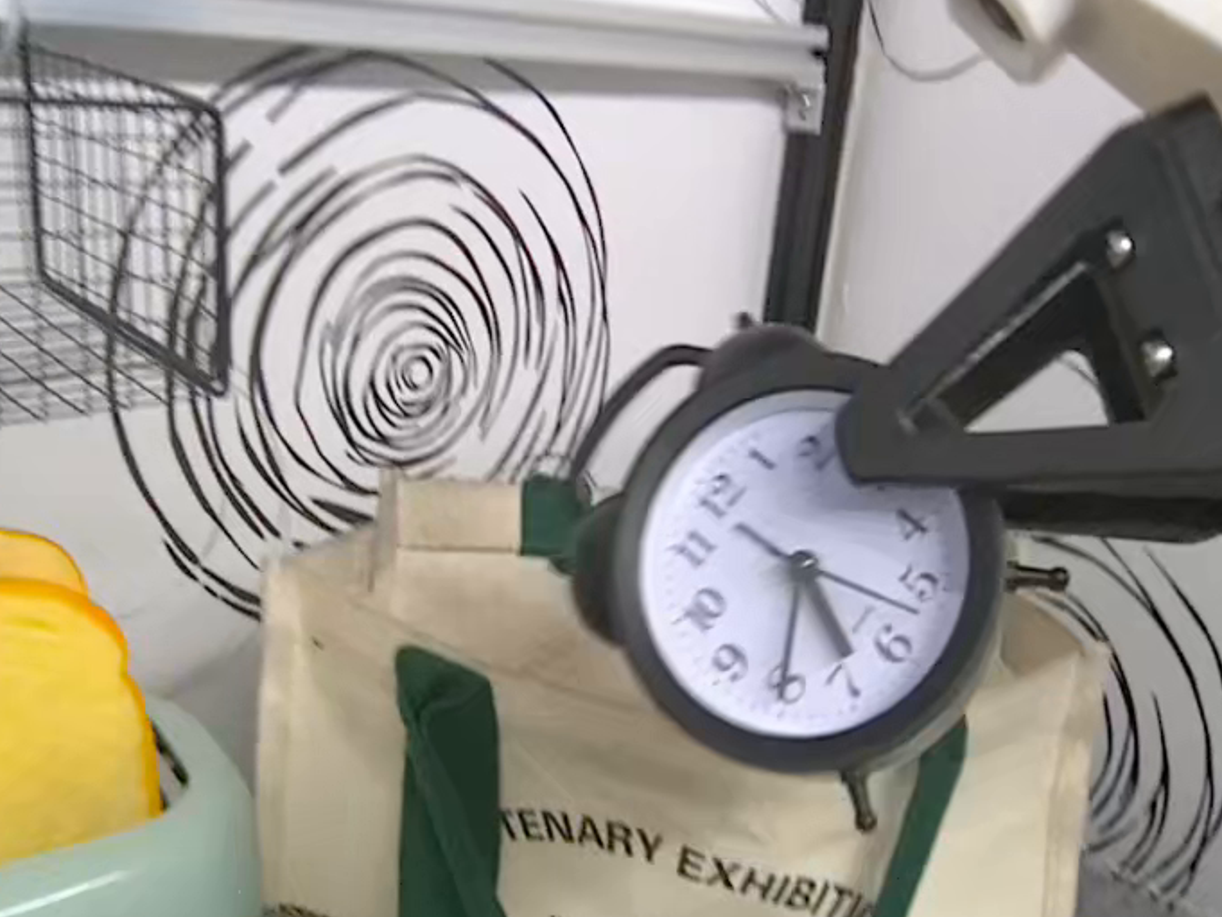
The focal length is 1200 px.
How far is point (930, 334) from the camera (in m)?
0.242
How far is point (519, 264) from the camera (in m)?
0.716
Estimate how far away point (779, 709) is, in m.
0.257
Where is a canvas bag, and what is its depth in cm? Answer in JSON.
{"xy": [675, 910], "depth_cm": 42.6}
